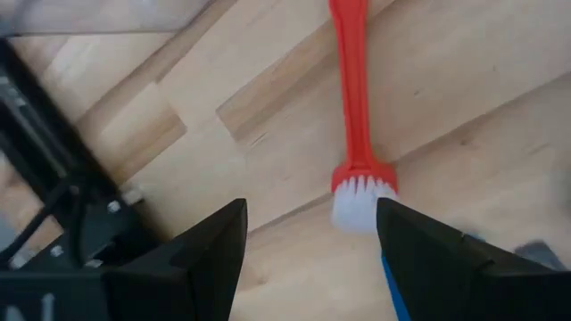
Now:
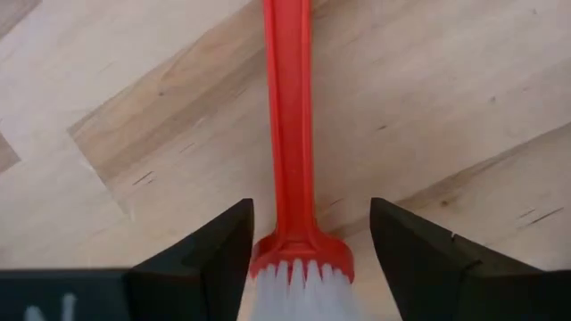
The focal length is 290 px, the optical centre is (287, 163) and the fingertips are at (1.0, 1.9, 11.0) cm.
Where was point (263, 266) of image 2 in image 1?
[340, 181]
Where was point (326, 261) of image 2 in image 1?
[379, 176]
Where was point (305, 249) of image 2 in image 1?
[366, 169]
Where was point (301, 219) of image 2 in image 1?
[361, 150]
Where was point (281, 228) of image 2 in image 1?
[350, 158]
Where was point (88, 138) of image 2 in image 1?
[227, 114]
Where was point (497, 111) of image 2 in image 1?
[497, 76]
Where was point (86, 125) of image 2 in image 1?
[226, 105]
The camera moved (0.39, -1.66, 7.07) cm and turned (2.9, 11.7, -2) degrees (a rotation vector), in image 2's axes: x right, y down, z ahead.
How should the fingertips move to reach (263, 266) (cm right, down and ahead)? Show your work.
Same point in image 1: (340, 181)
Lens distortion: small
With the camera's turn undone = (340, 181) rotated by (-2.9, -11.7, 2) degrees = (279, 196)
Disparity in y = 196 - 266 = -70 px
Pixels from centre = 196 - 163 = 33 px
Depth = (focal length * move down - pixels from centre * move ahead) / disparity = (290 * (-1.66) - 33 * 7.07) / (-70) = (-481.4 - 233.31) / (-70) = -714.71 / (-70) = 10.2 cm
Right of the camera = (x - centre x) * depth / focal length = (263 - 287) * 10.2 / 290 = -0.8 cm
Down from the camera = (y - centre y) * depth / focal length = (266 - 163) * 10.2 / 290 = 3.6 cm
Offset = (right, down, depth) - fingertips = (-0.8, 3.6, 10.2) - (1.0, 1.9, 11.0) = (-1.8, 1.7, -0.8) cm
If I closed now, would that point be between the fingertips? maybe
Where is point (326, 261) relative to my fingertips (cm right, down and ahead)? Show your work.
Same point in image 1: (379, 176)
Lens distortion: small
With the camera's turn undone = (379, 176) rotated by (-2.9, -11.7, 2) degrees = (316, 192)
Disparity in y = 192 - 261 = -69 px
Pixels from centre = 192 - 163 = 29 px
Depth = (focal length * move down - pixels from centre * move ahead) / disparity = (290 * (-1.66) - 29 * 7.07) / (-69) = (-481.4 - 205.03) / (-69) = -686.43 / (-69) = 9.9 cm
Right of the camera = (x - centre x) * depth / focal length = (326 - 287) * 9.9 / 290 = 1.3 cm
Down from the camera = (y - centre y) * depth / focal length = (261 - 163) * 9.9 / 290 = 3.3 cm
Offset = (right, down, depth) - fingertips = (1.3, 3.3, 9.9) - (1.0, 1.9, 11.0) = (0.3, 1.4, -1.1) cm
If I closed now, would that point be between the fingertips? maybe
